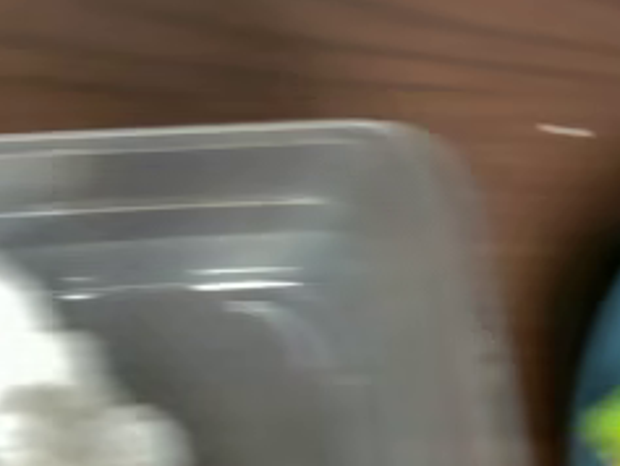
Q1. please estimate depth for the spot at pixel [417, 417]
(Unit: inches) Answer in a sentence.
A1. The spot at pixel [417, 417] sits 10.4 inches from the camera.

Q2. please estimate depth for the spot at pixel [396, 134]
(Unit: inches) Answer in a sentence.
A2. The spot at pixel [396, 134] sits 11.5 inches from the camera.

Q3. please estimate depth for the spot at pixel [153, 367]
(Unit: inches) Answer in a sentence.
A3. The spot at pixel [153, 367] sits 10.2 inches from the camera.

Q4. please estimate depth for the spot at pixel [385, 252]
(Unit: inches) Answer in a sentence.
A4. The spot at pixel [385, 252] sits 11.0 inches from the camera.

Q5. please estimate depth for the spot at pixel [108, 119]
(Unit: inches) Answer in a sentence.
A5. The spot at pixel [108, 119] sits 11.1 inches from the camera.

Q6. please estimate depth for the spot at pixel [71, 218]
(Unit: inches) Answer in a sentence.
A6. The spot at pixel [71, 218] sits 10.6 inches from the camera.

